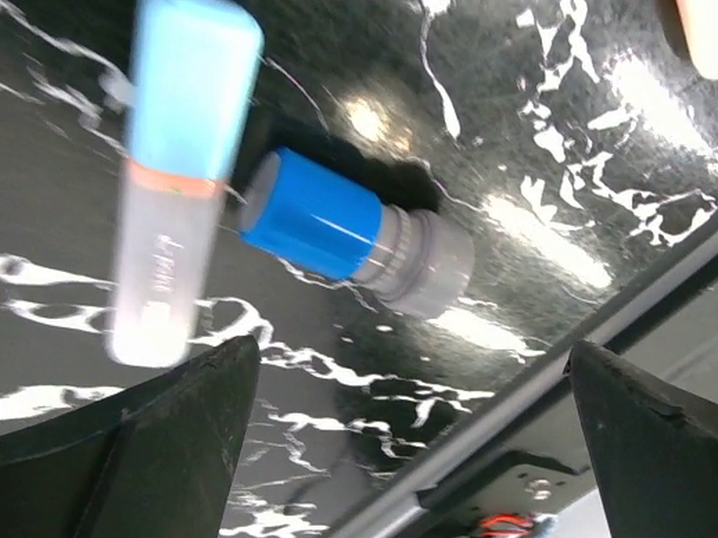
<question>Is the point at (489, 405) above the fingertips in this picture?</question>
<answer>no</answer>
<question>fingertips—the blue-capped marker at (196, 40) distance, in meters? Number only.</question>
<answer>0.089</answer>
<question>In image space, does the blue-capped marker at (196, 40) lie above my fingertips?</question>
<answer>yes</answer>
